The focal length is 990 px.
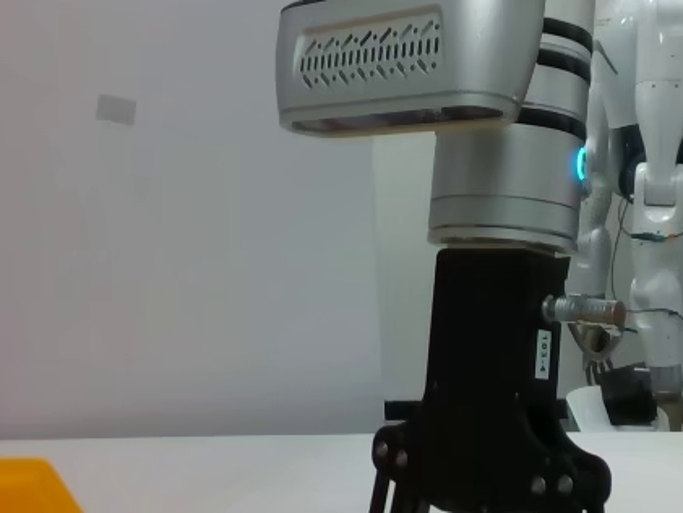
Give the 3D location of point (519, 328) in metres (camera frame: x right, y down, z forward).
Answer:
(0.066, 0.027, 0.364)

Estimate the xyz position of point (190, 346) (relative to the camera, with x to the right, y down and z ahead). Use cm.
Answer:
(-12.5, 7.5, 82.4)

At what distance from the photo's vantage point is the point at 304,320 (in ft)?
2.67

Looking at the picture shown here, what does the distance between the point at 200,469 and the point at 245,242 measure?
0.603 feet

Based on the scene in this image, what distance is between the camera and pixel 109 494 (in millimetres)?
702

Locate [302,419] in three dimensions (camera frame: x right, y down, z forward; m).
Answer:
(-0.032, 0.136, 0.831)

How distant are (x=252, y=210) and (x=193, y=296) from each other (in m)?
0.09

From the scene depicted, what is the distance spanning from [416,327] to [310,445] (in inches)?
88.01

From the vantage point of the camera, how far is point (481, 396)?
369 millimetres

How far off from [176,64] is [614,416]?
166.9 cm

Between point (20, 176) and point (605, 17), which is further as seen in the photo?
point (605, 17)

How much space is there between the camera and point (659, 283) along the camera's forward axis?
6.116 feet

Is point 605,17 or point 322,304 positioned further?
point 605,17

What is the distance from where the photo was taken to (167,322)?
0.82m

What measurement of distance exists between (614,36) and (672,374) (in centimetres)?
67.0

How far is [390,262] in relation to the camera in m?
2.95

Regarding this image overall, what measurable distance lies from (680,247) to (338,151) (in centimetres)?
134.6

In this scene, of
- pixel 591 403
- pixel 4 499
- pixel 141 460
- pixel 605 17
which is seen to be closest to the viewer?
pixel 4 499

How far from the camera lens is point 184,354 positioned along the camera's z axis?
2.708ft

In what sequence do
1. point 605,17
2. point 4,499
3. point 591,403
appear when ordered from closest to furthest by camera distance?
point 4,499 < point 605,17 < point 591,403

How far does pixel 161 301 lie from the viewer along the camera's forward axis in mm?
818

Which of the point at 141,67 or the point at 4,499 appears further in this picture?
the point at 141,67

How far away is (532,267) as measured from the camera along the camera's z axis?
365mm
